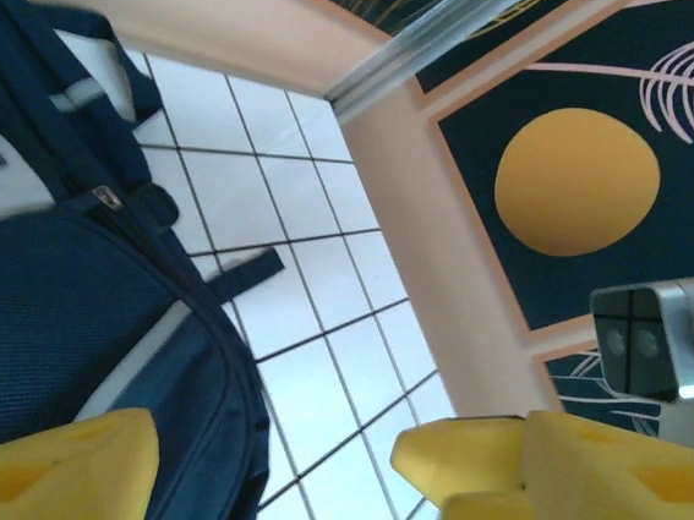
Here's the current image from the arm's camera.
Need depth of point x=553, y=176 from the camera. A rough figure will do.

About 60 centimeters

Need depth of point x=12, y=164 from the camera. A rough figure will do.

About 26 centimeters

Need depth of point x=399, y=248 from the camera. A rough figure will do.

About 71 centimeters

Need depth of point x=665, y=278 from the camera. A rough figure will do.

About 55 centimeters

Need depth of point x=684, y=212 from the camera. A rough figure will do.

About 54 centimeters

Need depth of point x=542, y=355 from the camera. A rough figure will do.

About 62 centimeters

